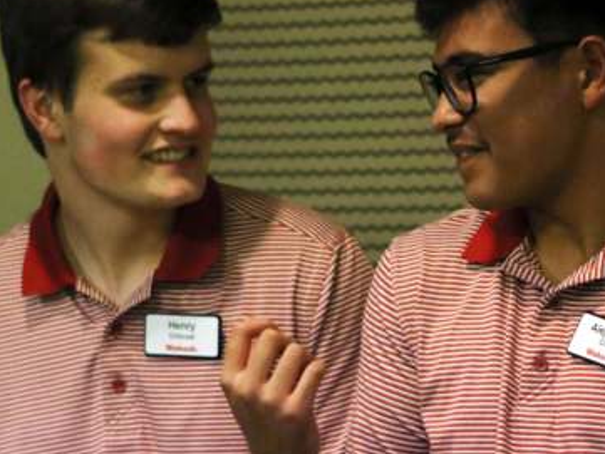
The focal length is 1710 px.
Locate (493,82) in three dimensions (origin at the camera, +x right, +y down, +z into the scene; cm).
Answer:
(26, -20, 233)

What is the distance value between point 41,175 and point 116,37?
3.45ft

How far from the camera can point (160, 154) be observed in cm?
272

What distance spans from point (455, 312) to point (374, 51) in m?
1.21

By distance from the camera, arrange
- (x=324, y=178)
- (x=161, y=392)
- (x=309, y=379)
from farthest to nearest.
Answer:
(x=324, y=178)
(x=161, y=392)
(x=309, y=379)

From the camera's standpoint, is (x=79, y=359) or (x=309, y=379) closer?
(x=309, y=379)

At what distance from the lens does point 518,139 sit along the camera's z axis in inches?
91.3

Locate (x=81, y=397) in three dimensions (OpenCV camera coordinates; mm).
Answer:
(-359, 277, 2767)

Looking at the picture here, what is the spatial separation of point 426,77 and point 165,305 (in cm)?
64

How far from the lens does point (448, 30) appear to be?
2.40m

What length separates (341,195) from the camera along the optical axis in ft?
11.6

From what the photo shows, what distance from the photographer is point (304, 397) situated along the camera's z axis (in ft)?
7.20

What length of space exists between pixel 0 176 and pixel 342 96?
29.3 inches

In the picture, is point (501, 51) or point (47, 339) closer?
point (501, 51)

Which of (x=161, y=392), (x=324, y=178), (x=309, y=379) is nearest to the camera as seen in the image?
(x=309, y=379)

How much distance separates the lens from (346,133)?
3.54m

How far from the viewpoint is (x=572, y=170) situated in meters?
2.34

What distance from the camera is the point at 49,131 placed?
2856 mm

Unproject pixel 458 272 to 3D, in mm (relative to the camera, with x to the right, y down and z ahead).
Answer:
(224, 65, 2452)

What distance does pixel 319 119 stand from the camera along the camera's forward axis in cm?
357

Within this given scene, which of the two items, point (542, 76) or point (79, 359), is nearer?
point (542, 76)

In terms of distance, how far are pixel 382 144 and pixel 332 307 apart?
832mm

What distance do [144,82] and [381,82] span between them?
0.90 m
